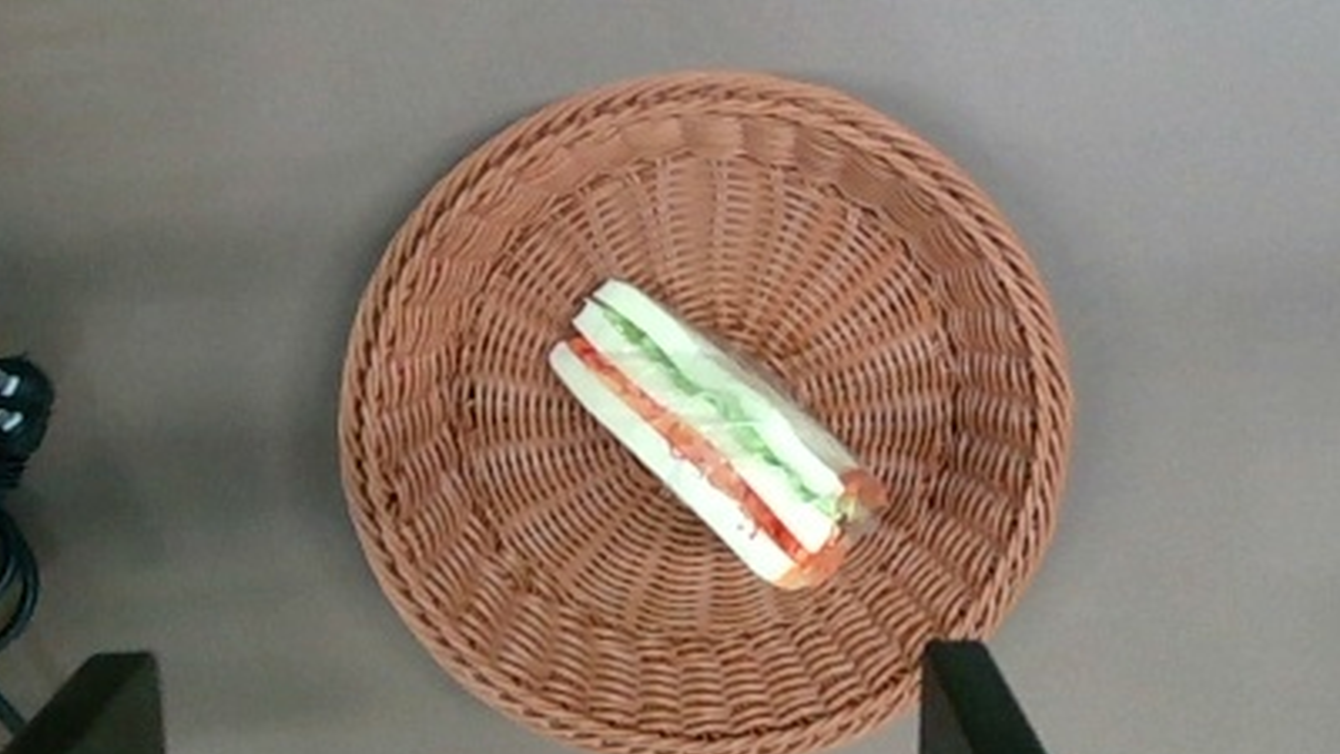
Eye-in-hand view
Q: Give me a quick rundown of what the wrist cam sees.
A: A round brown wicker basket sits on a plain grey surface with a wrapped-looking sandwich lying diagonally inside it. Dark gripper fingers show at the bottom edge, and a black plug and cable are at the left edge.
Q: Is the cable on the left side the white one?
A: No, that cable is black
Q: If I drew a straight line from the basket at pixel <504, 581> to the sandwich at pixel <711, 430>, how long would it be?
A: ~14.6 cm
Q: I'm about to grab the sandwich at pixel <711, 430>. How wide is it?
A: ~5.4 cm
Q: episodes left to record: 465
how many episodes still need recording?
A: 465 episodes
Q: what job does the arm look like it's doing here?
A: Probably picking or placing food in a basket
